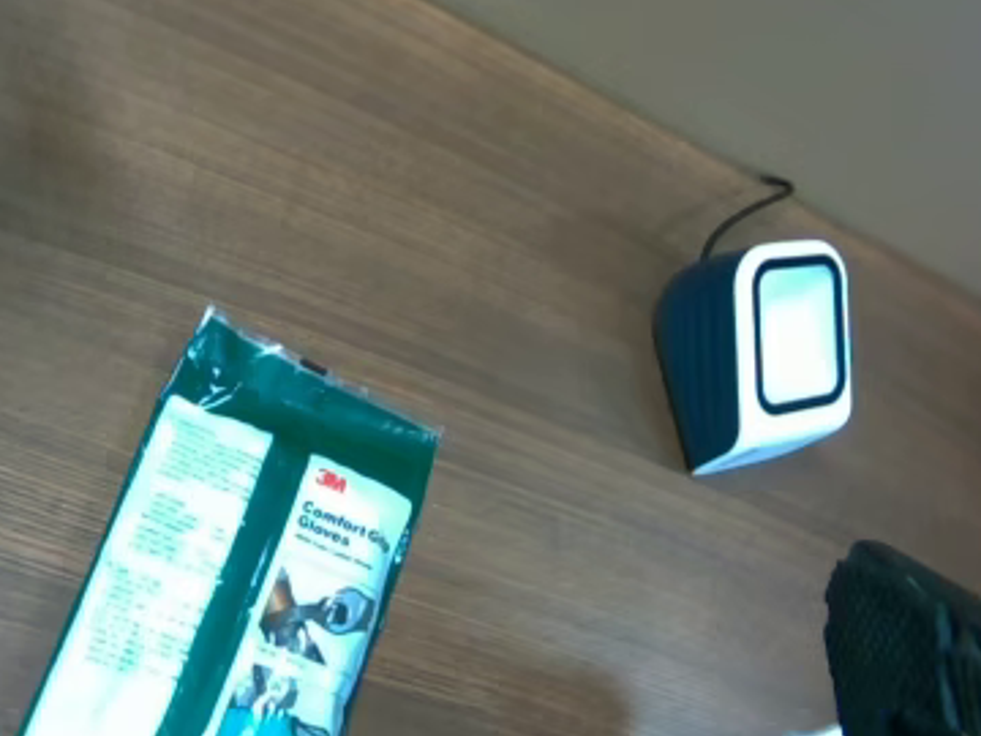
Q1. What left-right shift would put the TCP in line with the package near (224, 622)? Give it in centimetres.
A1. 6.3 left

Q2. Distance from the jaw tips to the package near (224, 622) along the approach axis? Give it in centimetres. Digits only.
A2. 20.8

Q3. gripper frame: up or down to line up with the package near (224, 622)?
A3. down

